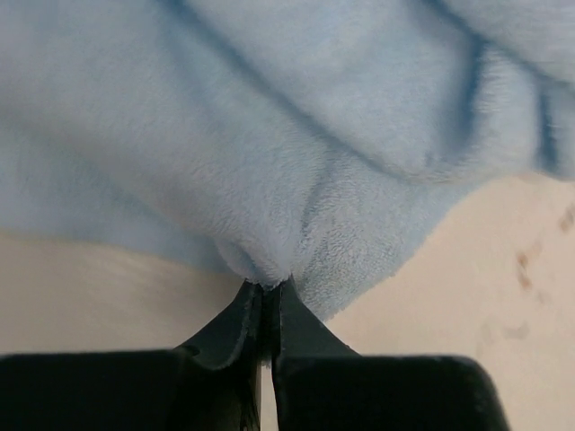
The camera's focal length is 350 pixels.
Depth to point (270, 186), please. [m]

I'd estimate 0.139 metres.

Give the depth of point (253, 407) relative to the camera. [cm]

Approximately 6.4 centimetres.

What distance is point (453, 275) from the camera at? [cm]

Looks like 17.7 centimetres.

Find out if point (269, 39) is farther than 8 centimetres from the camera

yes

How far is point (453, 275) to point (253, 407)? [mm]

~144 millimetres

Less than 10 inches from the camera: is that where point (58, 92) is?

yes

